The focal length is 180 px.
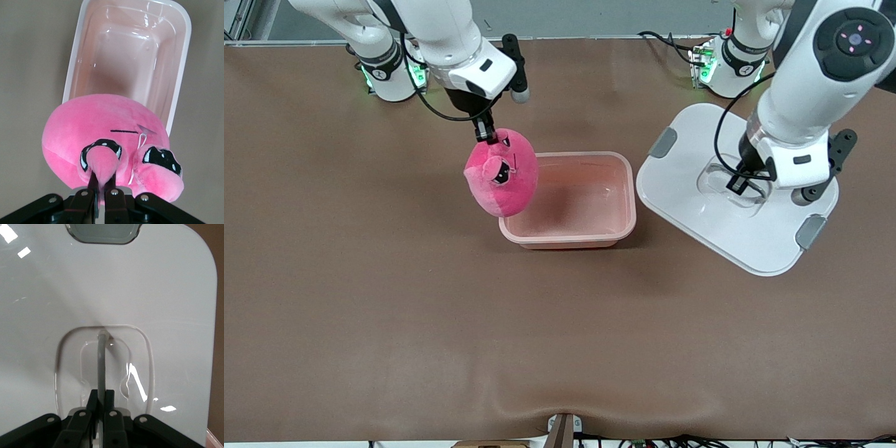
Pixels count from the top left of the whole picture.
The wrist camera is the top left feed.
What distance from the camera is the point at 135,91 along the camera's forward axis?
1.695ft

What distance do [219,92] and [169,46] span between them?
21.6 cm

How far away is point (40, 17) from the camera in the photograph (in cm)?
49.8

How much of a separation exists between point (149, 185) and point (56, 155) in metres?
0.112

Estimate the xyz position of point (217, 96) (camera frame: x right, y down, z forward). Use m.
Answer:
(0.317, -0.046, 0.531)

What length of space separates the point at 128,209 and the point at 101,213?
292 millimetres

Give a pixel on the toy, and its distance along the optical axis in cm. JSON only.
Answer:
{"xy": [105, 134], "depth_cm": 20.0}

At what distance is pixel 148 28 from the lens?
48.6 cm

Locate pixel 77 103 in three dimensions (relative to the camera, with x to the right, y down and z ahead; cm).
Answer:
(-4.5, -1.1, 24.0)

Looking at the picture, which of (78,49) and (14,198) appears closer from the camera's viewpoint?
(78,49)

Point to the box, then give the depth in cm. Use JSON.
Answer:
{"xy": [126, 56], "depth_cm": 50.9}

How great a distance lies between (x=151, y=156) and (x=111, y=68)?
37.6 centimetres

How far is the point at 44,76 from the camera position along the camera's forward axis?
50.7 centimetres

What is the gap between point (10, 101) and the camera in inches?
19.97

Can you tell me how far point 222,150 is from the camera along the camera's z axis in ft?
1.776

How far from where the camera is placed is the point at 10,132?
512 millimetres

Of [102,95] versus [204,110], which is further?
[204,110]

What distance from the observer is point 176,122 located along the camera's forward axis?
53.0 centimetres

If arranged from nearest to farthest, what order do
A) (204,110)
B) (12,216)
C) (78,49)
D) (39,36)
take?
(12,216) < (78,49) < (39,36) < (204,110)
